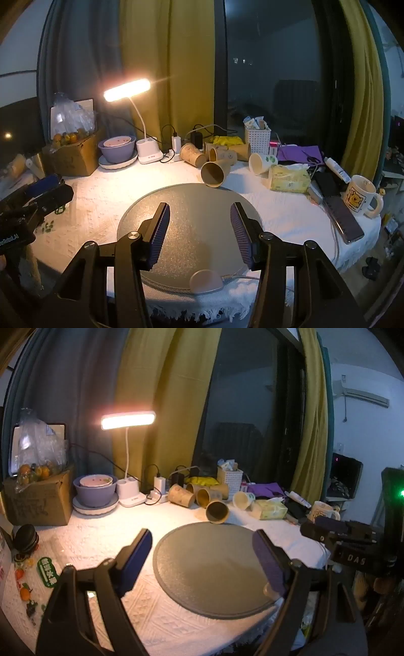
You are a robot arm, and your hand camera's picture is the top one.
Find the depth of the white cup @ 260,163.
(a) 46.1cm
(b) 30.7cm
a
Is it the lit desk lamp @ 127,93 or the mat @ 192,227 that's closer to the camera?
(a) the lit desk lamp
(b) the mat
b
How wide should I open the fingers to get around the white cup @ 260,163?
(a) 6.2cm
(b) 9.7cm
(c) 4.0cm
(d) 2.5cm
a
